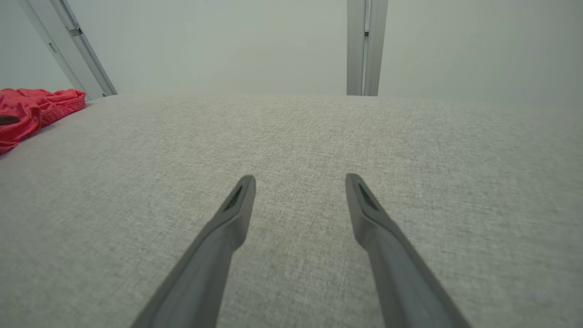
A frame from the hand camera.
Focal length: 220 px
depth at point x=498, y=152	5.5 inches
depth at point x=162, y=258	4.3 inches
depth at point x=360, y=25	18.3 inches
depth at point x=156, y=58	29.0 inches
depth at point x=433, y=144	6.1 inches
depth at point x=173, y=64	28.5 inches
